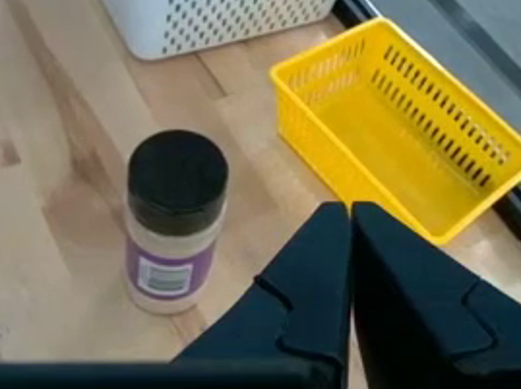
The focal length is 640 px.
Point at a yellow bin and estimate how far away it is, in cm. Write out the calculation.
Position in the image: (411, 149)
Opposite edges: (303, 53), (481, 211)
Size in pixels = √((481 − 303)² + (211 − 53)²) = 238 px
Physical size ≈ 16.1 cm
Depth = focal length × physical size / size in pixels = 640 × 16.1 / 238 = 43.3 cm
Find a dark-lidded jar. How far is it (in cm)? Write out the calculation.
Position in the image: (179, 167)
Opposite edges: (125, 219), (220, 224)
Size in pixels = √((220 − 125)² + (224 − 219)²) = 95 px
Physical size ≈ 4.4 cm
Depth = focal length × physical size / size in pixels = 640 × 4.4 / 95 = 29.6 cm
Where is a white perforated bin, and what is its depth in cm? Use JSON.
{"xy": [192, 12], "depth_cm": 42.5}
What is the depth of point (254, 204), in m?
0.405
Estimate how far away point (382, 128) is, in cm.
46.2
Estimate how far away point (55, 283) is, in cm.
34.6
